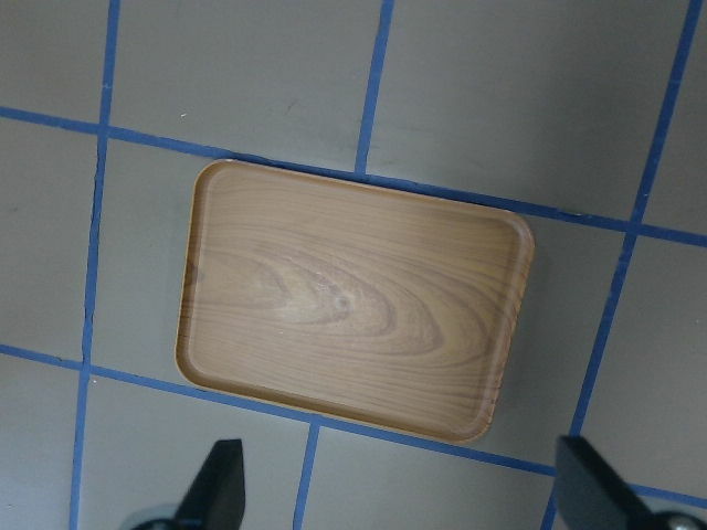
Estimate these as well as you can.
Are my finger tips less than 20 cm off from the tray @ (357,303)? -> No
